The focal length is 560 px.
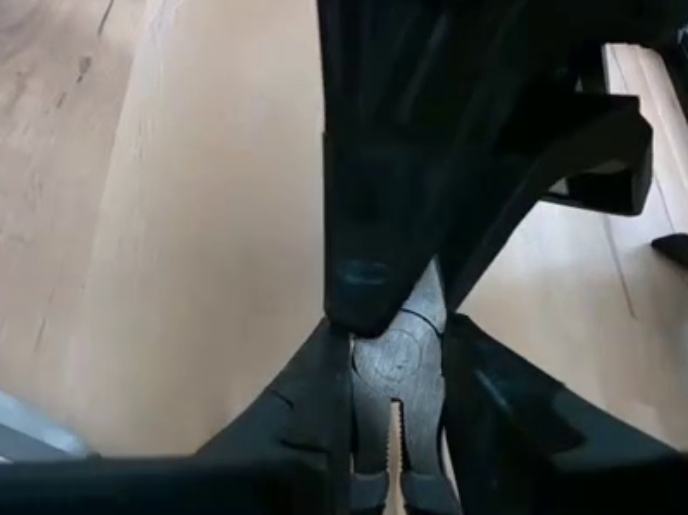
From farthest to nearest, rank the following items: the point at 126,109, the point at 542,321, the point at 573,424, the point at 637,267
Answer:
the point at 637,267, the point at 542,321, the point at 126,109, the point at 573,424

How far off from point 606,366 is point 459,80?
22.8 cm

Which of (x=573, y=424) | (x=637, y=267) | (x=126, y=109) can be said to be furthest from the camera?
(x=637, y=267)

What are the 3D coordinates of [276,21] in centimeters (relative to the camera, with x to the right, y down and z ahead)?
(-2.7, -9.6, 22.3)

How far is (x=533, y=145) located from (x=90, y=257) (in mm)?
112

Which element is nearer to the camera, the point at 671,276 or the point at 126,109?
the point at 126,109

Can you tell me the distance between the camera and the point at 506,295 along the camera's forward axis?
0.245 meters

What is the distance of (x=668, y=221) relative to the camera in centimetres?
38.4

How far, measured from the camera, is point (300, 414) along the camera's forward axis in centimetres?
6.7

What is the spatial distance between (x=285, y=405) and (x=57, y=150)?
11.8cm

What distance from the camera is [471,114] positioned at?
9.0 cm

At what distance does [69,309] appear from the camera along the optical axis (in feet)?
0.451

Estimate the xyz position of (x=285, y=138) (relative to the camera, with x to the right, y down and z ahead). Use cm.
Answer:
(-2.1, -4.3, 20.2)

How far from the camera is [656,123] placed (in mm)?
446

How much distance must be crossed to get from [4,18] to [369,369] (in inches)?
5.78

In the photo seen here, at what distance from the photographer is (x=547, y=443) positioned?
6.1cm

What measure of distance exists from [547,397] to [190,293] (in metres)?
0.111

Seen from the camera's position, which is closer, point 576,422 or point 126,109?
point 576,422

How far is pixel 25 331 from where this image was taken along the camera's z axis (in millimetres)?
130

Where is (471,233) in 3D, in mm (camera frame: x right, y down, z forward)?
(26, -5, 112)

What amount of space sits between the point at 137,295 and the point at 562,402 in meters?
0.114

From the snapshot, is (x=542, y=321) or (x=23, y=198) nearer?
(x=23, y=198)

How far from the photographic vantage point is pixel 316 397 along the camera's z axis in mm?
71
